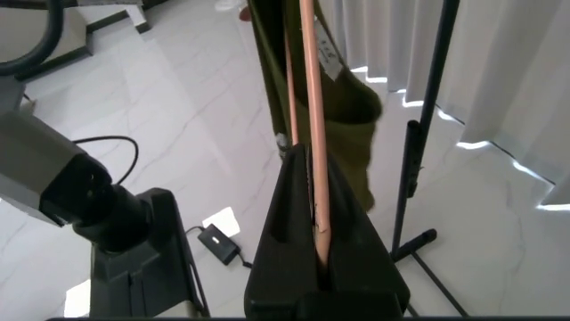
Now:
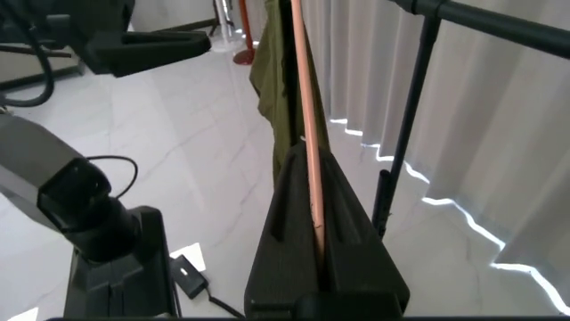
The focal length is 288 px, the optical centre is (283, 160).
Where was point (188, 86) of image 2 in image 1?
[197, 51]
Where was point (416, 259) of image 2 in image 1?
[451, 209]
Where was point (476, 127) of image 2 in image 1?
[519, 56]
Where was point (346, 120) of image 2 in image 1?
[366, 68]
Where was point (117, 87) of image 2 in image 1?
[128, 63]
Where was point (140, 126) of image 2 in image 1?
[155, 100]
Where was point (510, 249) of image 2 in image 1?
[561, 189]
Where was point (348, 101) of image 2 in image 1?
[367, 48]
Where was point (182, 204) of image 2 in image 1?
[206, 174]
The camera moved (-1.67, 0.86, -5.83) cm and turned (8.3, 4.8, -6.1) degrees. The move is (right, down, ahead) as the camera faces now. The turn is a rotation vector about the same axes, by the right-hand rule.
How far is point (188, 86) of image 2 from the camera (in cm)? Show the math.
Match in image 1: (197, 51)
Lens distortion: small
With the camera's turn undone = (197, 51) rotated by (-8.3, -4.8, 6.1) degrees = (184, 85)
Disparity in x = 184 − 188 = -4 px, too small to triangulate
Depth ≈ 258.5 cm
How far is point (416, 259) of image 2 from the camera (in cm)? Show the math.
Match in image 1: (451, 209)
Lens distortion: small
With the camera's turn undone = (451, 209) rotated by (-8.3, -4.8, 6.1) degrees = (418, 267)
Disparity in y = 267 − 259 = 8 px, too small to triangulate
Depth ≈ 126.5 cm
